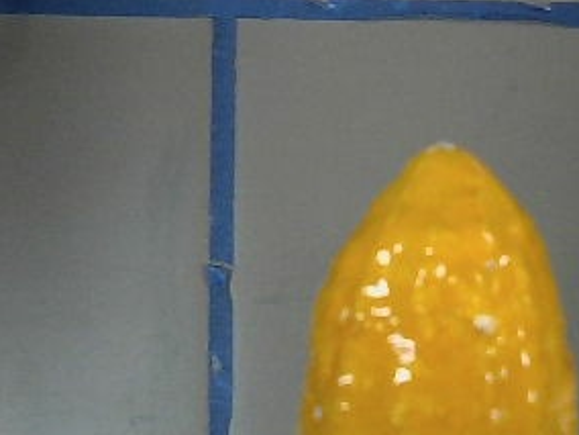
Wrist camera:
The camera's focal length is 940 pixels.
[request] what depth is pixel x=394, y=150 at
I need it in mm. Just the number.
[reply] 379
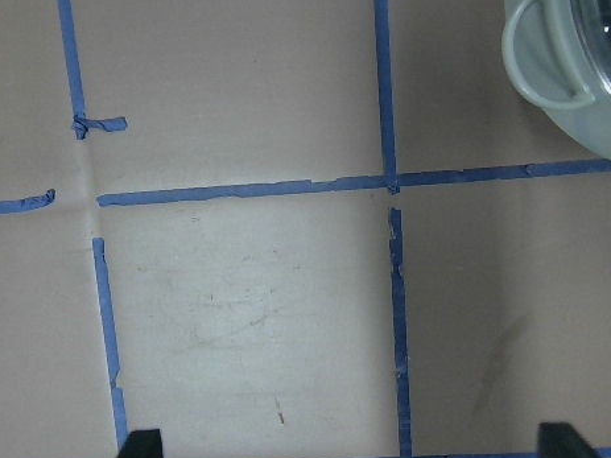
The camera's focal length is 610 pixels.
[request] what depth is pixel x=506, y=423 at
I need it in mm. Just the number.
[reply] 505
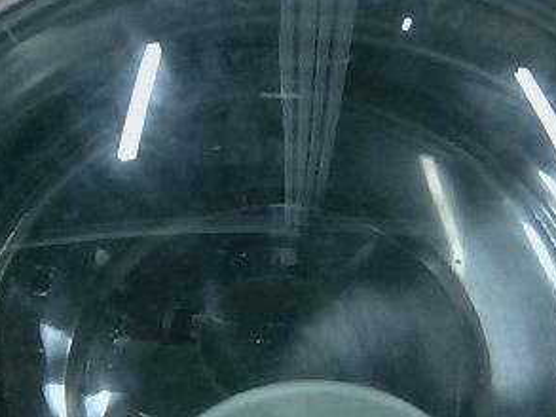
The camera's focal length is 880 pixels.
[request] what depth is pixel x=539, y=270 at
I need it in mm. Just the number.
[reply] 231
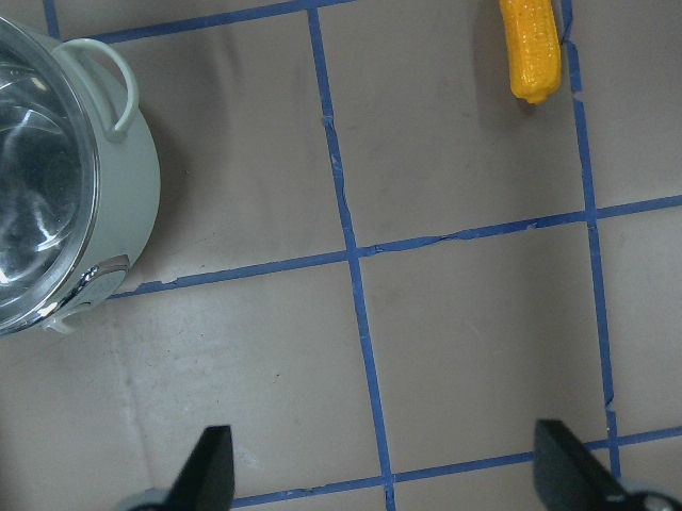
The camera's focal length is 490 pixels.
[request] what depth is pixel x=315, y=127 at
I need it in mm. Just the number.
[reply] 467
